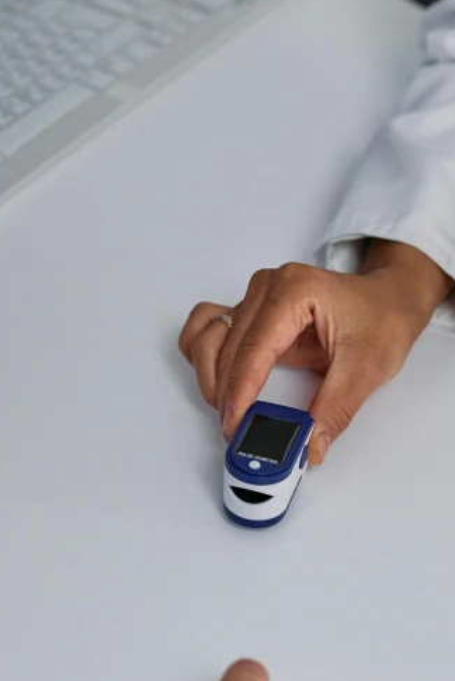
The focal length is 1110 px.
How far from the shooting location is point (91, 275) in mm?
785

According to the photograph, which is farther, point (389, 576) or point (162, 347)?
point (162, 347)

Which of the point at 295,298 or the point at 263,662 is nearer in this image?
the point at 263,662

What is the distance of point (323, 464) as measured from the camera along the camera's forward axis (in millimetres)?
660

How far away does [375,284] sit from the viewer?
75 centimetres

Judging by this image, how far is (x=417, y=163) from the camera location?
0.83 meters

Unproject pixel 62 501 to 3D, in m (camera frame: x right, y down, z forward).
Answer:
(-0.09, 0.09, 0.62)

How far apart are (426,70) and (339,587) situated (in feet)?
1.65

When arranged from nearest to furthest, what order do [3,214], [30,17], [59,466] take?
[59,466], [3,214], [30,17]

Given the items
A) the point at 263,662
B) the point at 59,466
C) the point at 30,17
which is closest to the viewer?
the point at 263,662

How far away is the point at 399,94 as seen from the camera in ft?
3.24

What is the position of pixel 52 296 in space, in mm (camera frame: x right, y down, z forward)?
(-119, -29, 766)

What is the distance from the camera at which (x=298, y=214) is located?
0.85 metres

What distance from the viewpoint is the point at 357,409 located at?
68cm

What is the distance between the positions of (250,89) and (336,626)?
557mm

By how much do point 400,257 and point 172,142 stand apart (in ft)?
0.77

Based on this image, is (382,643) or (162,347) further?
(162,347)

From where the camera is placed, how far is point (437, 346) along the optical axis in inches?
29.6

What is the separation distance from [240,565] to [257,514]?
0.03 metres

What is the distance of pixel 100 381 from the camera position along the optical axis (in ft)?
2.31

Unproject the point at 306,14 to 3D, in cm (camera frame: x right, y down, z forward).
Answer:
(8, -31, 109)

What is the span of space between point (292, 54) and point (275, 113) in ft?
0.34

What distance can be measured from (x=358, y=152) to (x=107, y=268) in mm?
250
